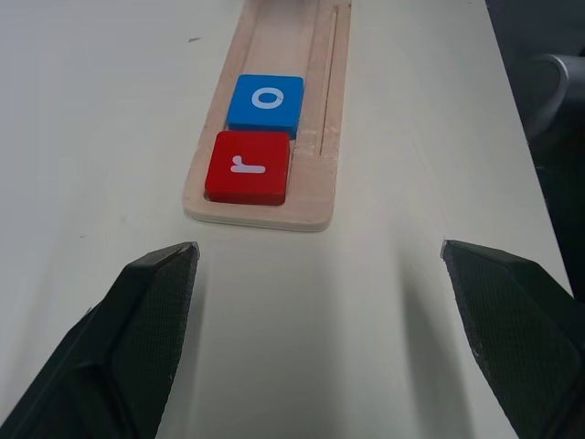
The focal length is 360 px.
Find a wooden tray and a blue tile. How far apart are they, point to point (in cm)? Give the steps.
Wooden tray: pixel (283, 37), depth ≈ 17.4 cm
Blue tile: pixel (267, 102), depth ≈ 14.3 cm
Difference across the image ≈ 4.3 cm
Depth difference = 17.4 - 14.3 = 3.1 cm
Straight-line distance = sqrt(difference across the image^2 + depth difference^2) = sqrt(4.3^2 + 3.1^2) = 5.3 cm
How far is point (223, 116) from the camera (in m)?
0.148
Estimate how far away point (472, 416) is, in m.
0.100
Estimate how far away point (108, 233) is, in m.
0.131
